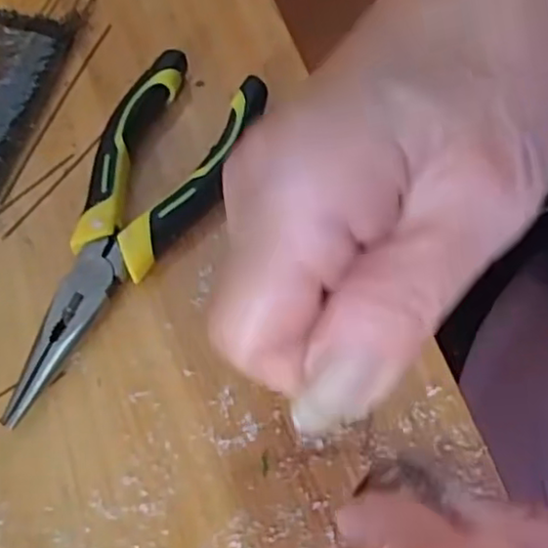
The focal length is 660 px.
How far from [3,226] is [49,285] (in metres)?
0.035

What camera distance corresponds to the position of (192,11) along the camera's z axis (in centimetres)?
30.6

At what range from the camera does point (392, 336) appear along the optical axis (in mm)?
140

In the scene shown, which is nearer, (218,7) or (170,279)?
(170,279)

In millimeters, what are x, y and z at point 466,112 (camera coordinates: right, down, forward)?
(38, -32, 135)

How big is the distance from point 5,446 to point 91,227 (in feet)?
0.277

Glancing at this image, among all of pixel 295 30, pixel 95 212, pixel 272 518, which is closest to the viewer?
pixel 272 518

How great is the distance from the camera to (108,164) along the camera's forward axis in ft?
0.836

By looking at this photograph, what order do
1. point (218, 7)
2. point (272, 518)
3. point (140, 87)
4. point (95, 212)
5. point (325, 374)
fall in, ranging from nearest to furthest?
point (325, 374)
point (272, 518)
point (95, 212)
point (140, 87)
point (218, 7)

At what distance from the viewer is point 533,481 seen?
27.8 cm

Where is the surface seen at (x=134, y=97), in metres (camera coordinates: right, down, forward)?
(-0.057, -0.071, 0.265)

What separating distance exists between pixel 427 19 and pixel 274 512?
0.157m

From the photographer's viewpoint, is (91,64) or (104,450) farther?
(91,64)

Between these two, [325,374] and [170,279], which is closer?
[325,374]

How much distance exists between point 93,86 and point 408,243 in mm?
200

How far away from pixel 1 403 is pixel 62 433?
0.026m

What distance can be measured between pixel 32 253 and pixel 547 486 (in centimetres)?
22.9

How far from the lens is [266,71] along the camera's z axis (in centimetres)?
29.2

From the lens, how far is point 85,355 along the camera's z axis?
0.783 feet

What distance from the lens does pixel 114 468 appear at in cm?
22.2

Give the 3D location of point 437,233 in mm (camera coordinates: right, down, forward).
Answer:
(33, -8, 137)

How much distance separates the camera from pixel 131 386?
0.234m

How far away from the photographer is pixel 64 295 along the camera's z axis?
23.4 centimetres
